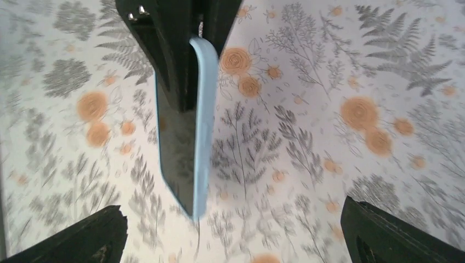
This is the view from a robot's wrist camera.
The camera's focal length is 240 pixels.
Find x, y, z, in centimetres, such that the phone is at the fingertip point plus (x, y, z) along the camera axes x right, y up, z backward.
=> (-3.5, 3.7, -6.6)
